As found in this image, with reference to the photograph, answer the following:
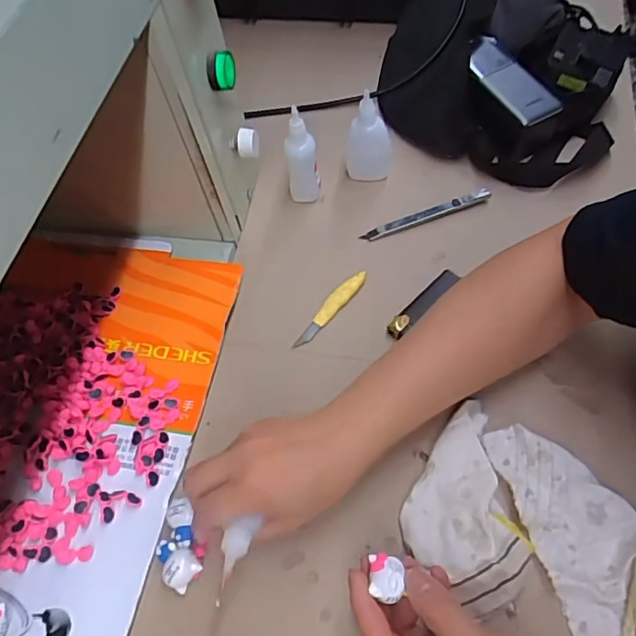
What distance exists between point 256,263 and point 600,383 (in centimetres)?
31.4

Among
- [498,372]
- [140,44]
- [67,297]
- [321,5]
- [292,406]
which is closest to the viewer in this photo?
[140,44]

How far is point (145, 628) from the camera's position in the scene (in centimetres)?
36.2

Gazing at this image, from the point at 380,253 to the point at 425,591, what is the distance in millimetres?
306

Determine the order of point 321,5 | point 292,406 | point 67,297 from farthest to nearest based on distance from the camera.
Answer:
point 321,5, point 67,297, point 292,406

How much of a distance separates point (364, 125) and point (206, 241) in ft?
0.615

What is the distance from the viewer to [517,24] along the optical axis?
1.992 ft

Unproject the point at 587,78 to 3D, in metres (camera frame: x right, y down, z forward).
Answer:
(0.279, -0.247, 0.559)

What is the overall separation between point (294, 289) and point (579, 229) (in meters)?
0.240

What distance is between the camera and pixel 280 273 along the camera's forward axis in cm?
50.8

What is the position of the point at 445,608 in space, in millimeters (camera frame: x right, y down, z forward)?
(70, 161, 290)

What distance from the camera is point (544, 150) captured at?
1.875 feet

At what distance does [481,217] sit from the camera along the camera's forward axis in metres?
0.536

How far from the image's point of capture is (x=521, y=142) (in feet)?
1.857

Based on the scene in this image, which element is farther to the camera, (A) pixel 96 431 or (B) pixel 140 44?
(A) pixel 96 431

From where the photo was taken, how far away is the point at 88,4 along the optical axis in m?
0.299

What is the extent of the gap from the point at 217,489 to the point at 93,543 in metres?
0.115

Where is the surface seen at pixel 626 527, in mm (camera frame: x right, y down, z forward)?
(207, 141, 349)

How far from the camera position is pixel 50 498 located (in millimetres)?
406

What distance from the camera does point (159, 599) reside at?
0.368 metres

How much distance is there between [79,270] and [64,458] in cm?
17.9

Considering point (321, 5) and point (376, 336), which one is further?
point (321, 5)

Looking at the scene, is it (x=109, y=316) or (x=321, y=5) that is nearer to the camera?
(x=109, y=316)
